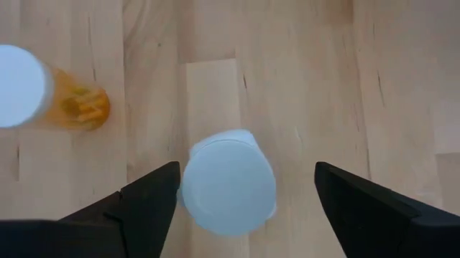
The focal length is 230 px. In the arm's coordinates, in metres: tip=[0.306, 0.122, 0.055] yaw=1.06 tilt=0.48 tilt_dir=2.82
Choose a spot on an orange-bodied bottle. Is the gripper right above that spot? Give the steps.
Orange-bodied bottle: pixel (48, 100)
Spot straight below the gripper: (250, 169)
Error right in the image ≈ -0.110 m
Error up in the image ≈ 0.036 m
Image right, in the arm's axes = (cos(yaw), sin(yaw)) = (cos(1.06), sin(1.06)) = (0.489, 0.872)
Image up, in the arm's axes = (-sin(yaw), cos(yaw)) = (-0.872, 0.489)
Move = error right * image right + error up * image up = -0.110 * (0.489, 0.872) + 0.036 * (-0.872, 0.489) = (-0.085, -0.078) m
Goal = tip + move = (0.306, 0.122) + (-0.085, -0.078) = (0.221, 0.044) m
Distance to move = sqrt((-0.085)^2 + (-0.078)^2) = 0.115 m
Lined up (within 0.02 m)? 0.115 >= 0.02, so no
